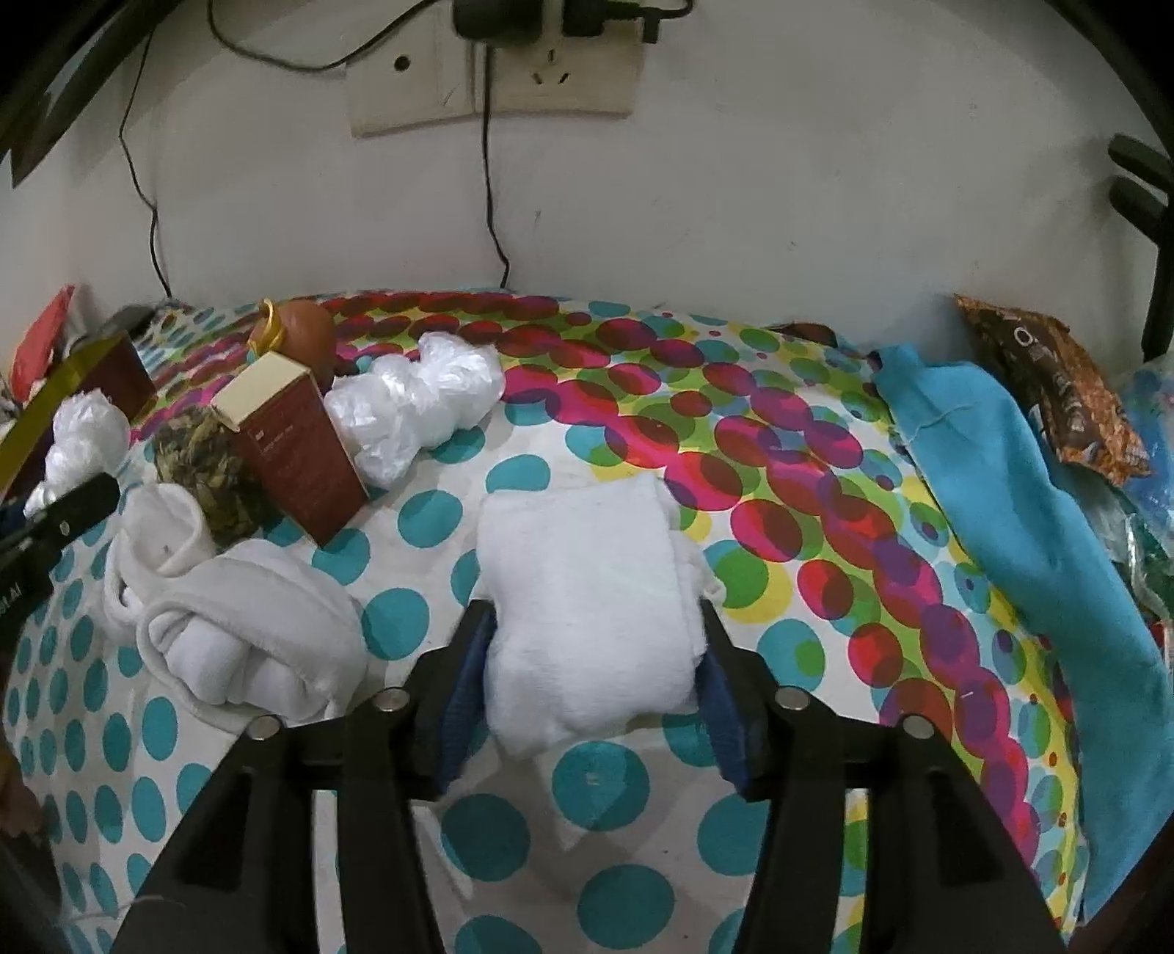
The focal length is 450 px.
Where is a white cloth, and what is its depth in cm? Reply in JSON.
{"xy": [601, 634], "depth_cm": 9.4}
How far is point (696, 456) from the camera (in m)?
0.173
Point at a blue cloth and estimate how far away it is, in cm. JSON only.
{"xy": [968, 439], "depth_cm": 15.0}
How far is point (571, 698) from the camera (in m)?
0.090
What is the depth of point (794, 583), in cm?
13.8
